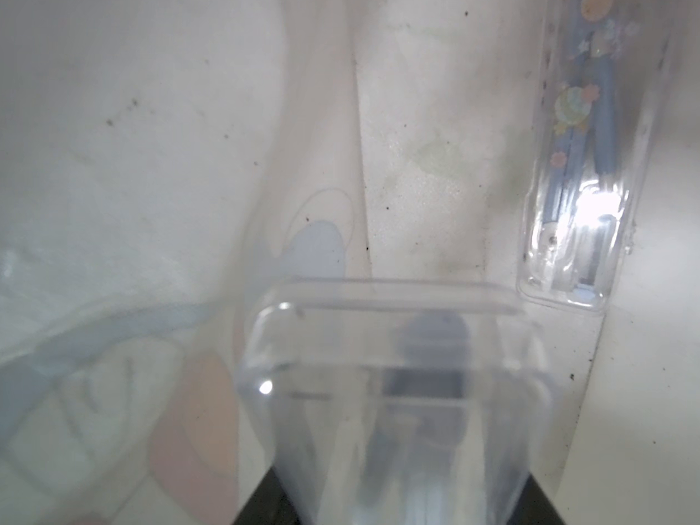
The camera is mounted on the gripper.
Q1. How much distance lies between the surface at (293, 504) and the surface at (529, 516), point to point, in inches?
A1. 1.8 inches

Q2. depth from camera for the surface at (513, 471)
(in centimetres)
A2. 6.9 centimetres

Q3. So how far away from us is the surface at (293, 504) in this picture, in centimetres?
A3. 7.9 centimetres

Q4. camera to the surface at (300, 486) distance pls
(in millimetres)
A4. 76 millimetres

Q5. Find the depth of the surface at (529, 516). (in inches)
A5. 2.6 inches

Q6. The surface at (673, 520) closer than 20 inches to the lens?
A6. Yes

